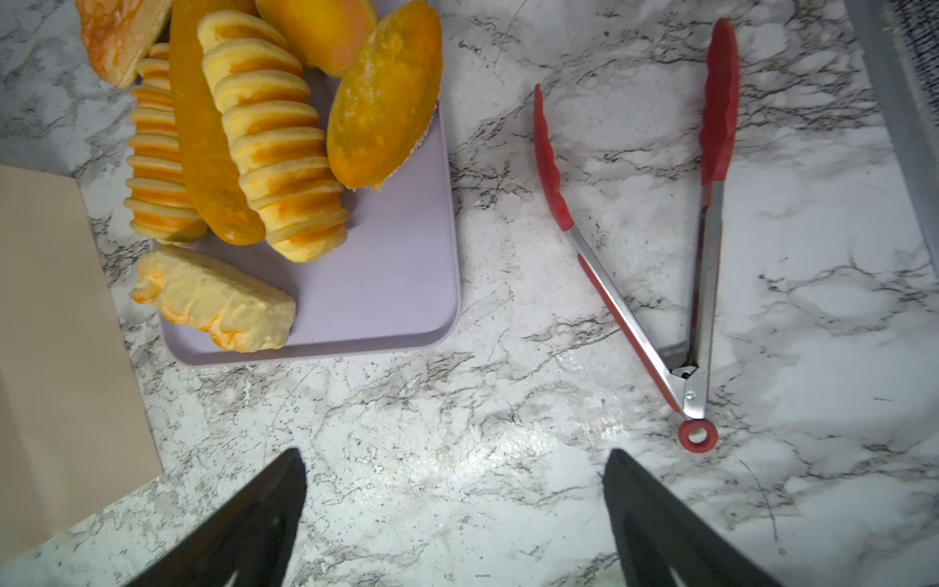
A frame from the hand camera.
the lilac tray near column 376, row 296 from gripper fingertips - 19 cm.
